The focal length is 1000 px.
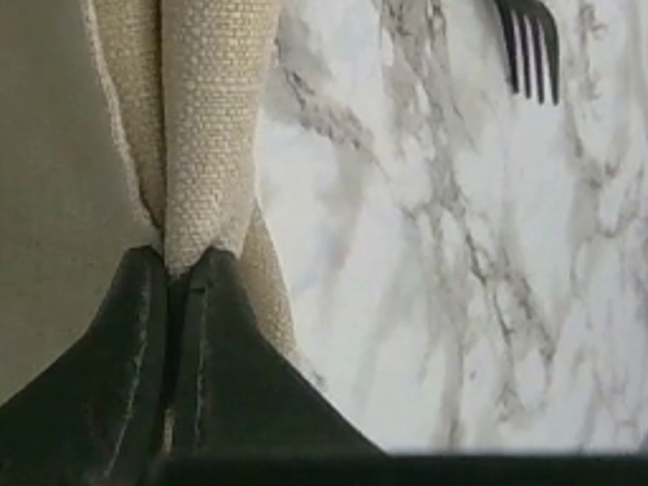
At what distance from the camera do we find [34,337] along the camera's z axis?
17.0 cm

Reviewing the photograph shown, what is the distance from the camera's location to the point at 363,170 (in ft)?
1.038

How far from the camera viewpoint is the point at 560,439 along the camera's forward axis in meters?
0.518

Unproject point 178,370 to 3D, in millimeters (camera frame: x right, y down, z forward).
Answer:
(-15, 13, 101)

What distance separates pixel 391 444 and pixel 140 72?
9.90 inches

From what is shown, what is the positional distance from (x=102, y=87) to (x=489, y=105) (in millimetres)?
263

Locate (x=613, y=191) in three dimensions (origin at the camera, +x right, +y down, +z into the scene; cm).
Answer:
(14.6, -2.7, 52.2)

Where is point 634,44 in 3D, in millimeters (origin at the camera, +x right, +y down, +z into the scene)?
(156, -101, 511)

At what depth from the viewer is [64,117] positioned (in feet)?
0.487

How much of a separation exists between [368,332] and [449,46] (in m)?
0.103

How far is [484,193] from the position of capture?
15.54 inches

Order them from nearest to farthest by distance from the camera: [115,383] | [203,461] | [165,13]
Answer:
[203,461] < [115,383] < [165,13]

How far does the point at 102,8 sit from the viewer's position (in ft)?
0.448

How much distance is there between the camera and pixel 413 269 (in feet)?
1.174

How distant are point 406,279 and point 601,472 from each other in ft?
1.043

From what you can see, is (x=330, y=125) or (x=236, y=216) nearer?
(x=236, y=216)

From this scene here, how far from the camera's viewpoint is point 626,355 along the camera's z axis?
58.5cm

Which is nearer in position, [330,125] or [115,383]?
[115,383]

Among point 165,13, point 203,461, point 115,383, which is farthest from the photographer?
point 165,13

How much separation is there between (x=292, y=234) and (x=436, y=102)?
3.45 inches

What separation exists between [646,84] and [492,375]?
0.663ft

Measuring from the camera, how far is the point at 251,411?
0.290 ft
